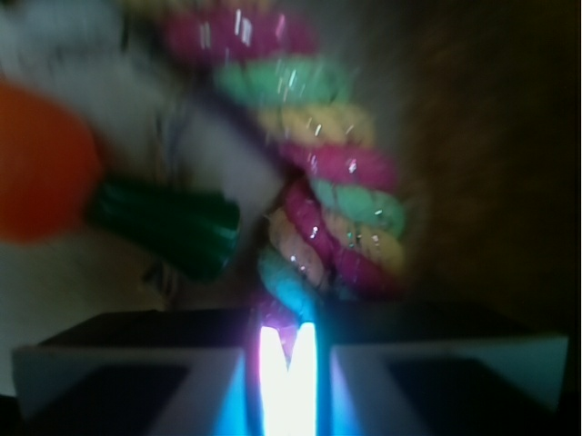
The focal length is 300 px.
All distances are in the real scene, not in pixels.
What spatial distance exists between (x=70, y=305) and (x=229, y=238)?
0.053 meters

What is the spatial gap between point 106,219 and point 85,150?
16mm

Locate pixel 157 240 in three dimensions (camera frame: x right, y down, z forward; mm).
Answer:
(-28, 4, 71)

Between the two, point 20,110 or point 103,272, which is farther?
point 103,272

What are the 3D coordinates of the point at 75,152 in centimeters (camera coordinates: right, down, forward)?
(-4.3, -1.5, 6.1)

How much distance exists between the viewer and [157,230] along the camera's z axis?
71 mm

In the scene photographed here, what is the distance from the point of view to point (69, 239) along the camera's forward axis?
0.259 feet

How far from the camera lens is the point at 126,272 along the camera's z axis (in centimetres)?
8.7

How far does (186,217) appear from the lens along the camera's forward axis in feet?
0.236

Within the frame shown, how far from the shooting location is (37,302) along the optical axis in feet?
0.262

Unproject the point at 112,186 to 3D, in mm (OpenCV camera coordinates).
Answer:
(-37, -8, 66)

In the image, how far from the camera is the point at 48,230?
2.46 inches

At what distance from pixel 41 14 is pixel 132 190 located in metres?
0.047

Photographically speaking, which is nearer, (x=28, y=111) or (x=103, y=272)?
(x=28, y=111)

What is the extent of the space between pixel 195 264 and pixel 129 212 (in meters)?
0.020

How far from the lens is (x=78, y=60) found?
0.068 m

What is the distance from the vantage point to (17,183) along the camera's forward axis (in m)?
0.057

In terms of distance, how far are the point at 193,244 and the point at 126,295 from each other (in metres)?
0.033

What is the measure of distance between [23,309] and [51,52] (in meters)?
0.069

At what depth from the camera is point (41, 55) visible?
0.064m

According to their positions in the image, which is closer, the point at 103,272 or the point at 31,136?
the point at 31,136
